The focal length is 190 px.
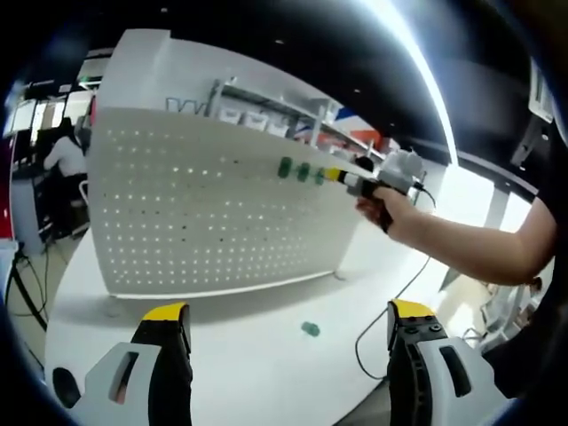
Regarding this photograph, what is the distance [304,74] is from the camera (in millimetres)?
2575

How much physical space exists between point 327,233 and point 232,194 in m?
0.314

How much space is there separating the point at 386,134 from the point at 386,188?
5.055 m

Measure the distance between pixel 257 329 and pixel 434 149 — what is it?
5779 millimetres

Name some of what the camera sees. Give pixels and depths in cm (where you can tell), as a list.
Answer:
- white table (258, 373): 24.6 cm
- black cable (357, 342)
- white pegboard mounting plate (204, 213): 31.9 cm
- loose green hook (309, 329): 37.2 cm
- desk (28, 206)

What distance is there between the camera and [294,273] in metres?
0.534

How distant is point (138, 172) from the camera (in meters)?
0.224

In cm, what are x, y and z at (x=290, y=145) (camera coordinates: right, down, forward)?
(0.8, -14.3, 35.7)

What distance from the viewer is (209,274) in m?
0.377

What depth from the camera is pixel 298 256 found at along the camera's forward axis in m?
0.511

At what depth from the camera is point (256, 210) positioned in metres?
0.377

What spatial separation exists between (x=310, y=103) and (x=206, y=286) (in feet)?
10.893

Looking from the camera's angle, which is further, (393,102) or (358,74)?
(393,102)

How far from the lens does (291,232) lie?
0.456 m

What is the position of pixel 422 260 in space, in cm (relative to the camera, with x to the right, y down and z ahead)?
(93.6, 29.9, 102.3)

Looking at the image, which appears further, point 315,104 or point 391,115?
point 391,115

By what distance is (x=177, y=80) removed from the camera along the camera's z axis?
1756 millimetres

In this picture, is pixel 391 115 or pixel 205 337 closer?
pixel 205 337
